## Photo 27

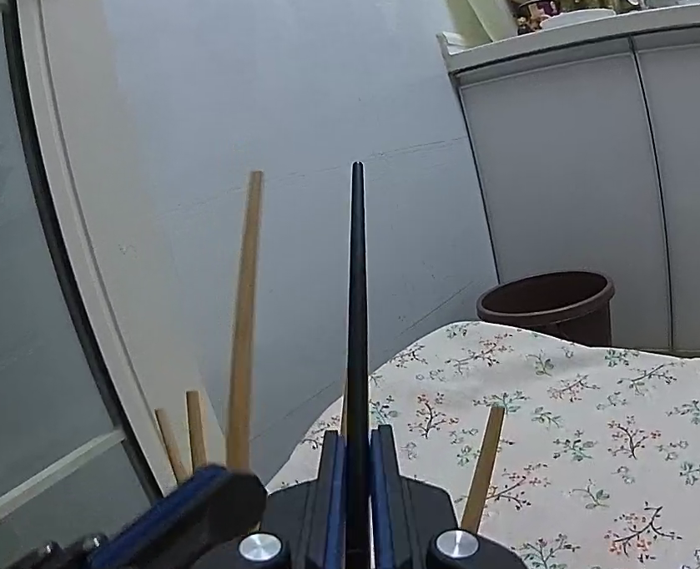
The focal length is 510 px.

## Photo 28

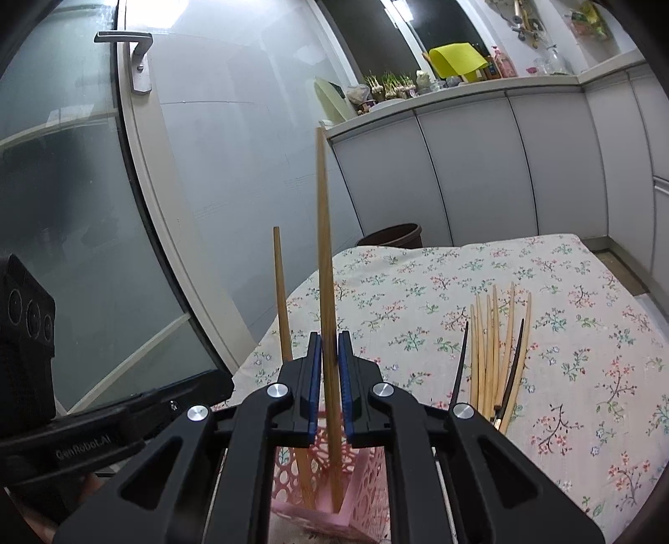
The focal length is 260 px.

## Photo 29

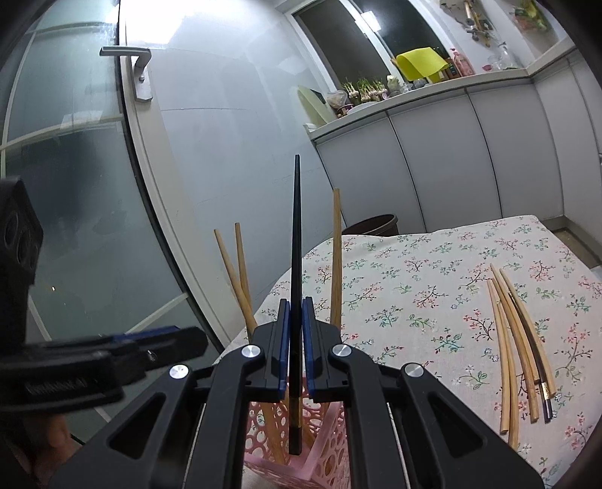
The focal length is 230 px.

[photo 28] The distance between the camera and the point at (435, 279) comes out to 443 millimeters.
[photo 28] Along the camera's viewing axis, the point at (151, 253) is 314 millimeters out.
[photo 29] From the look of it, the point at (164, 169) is 353 millimeters from the camera.
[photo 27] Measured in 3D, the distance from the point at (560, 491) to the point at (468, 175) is 827 millimeters.
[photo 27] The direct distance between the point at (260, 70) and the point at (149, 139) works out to 206 millimeters.
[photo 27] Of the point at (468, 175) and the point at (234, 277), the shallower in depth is the point at (234, 277).
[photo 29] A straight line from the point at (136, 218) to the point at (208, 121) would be 436 millimeters long.
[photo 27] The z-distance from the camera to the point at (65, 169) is 336 millimeters.
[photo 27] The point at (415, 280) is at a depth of 901 millimeters.
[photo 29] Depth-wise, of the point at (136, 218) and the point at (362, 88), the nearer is the point at (136, 218).
